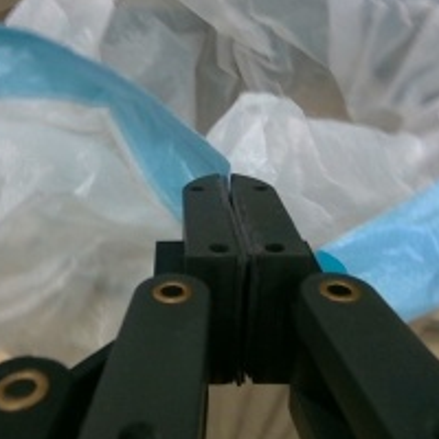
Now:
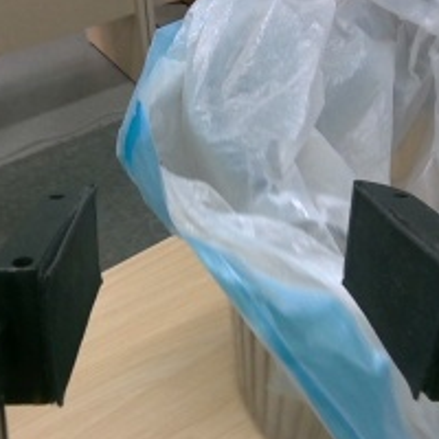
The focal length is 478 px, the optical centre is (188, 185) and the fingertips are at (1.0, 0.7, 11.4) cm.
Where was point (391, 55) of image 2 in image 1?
[196, 49]
